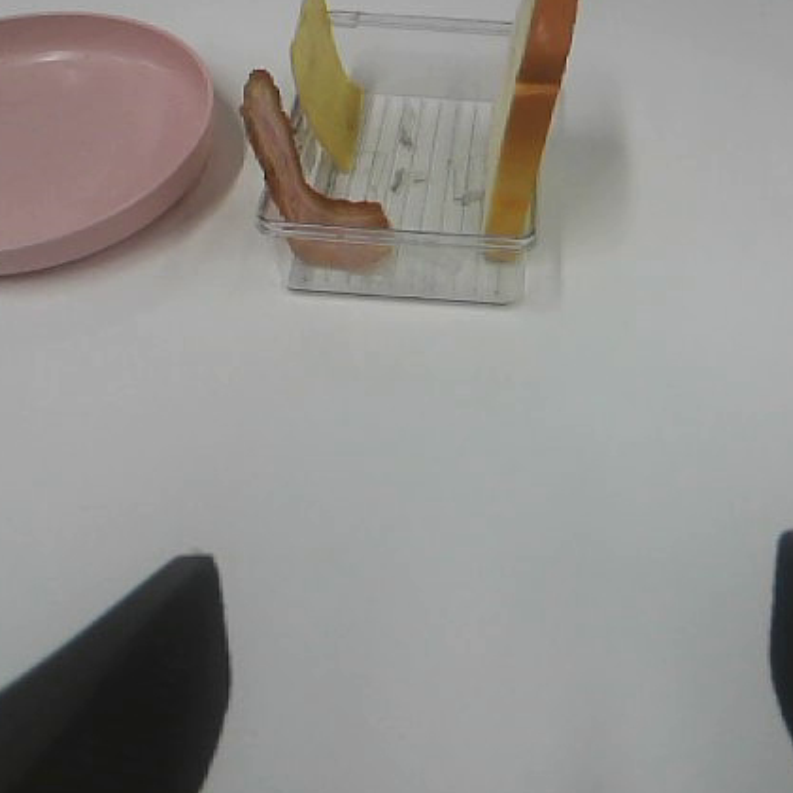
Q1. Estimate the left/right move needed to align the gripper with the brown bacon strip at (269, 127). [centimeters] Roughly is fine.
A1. left 9 centimeters

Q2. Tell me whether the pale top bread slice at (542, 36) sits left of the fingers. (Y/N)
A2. N

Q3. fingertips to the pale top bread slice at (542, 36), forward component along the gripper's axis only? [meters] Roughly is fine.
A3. approx. 0.33 meters

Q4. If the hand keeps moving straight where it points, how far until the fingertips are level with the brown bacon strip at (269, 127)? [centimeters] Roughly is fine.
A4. approx. 35 centimeters

